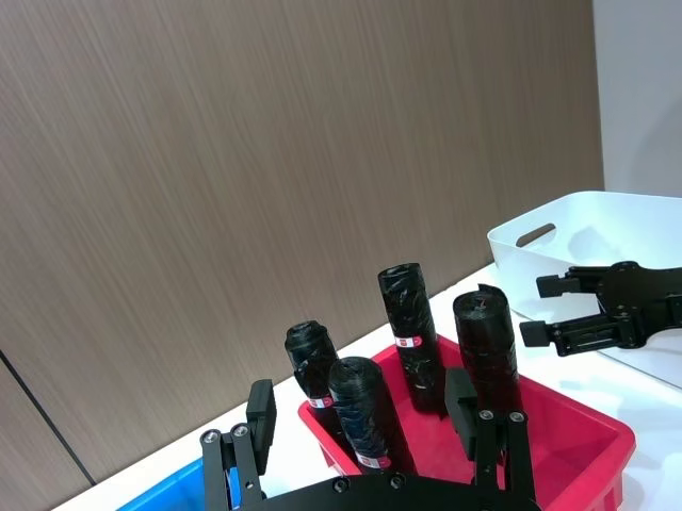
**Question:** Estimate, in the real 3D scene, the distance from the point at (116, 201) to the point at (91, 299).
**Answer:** 11.6 centimeters

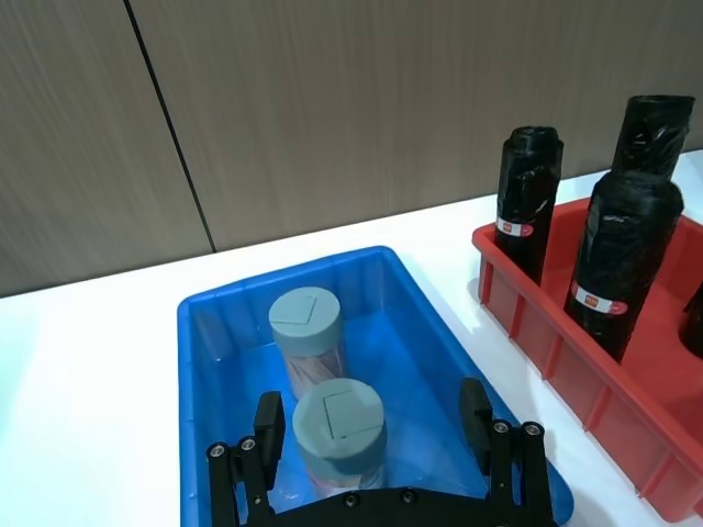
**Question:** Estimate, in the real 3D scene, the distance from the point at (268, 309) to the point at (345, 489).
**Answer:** 16.6 centimeters

